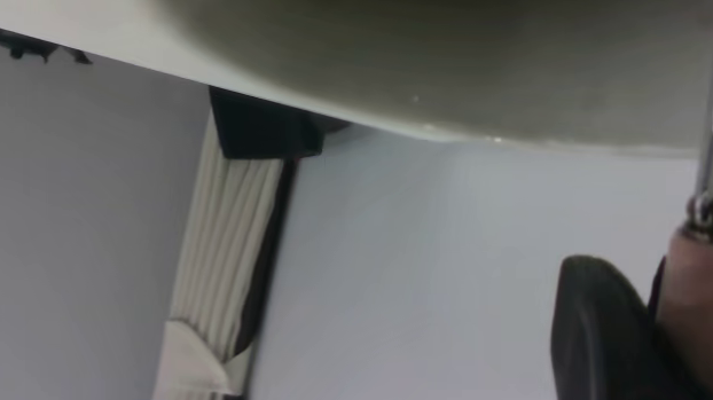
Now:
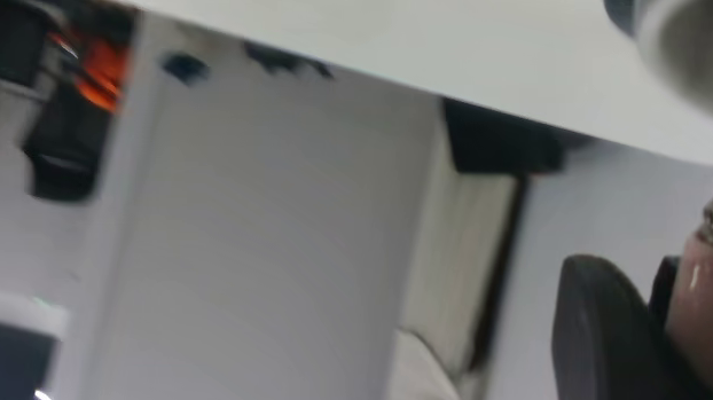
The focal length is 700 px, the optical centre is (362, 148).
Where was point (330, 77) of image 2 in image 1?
[87, 61]
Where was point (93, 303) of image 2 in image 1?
out of view
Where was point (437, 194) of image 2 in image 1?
[205, 181]
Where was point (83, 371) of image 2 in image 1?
out of view
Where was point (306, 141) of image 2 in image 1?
[60, 130]
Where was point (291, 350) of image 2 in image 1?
[48, 355]
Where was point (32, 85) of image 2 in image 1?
out of view
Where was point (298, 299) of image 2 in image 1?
[55, 301]
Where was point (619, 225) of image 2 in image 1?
[370, 202]
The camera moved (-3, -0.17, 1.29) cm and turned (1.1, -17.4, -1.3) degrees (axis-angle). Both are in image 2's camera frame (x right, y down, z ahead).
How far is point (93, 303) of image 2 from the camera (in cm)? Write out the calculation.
Match in image 1: out of view, so can't triangulate
Estimated depth: about 139.9 cm
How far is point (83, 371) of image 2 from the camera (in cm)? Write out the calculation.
Match in image 1: out of view, so can't triangulate
Estimated depth: about 138.6 cm
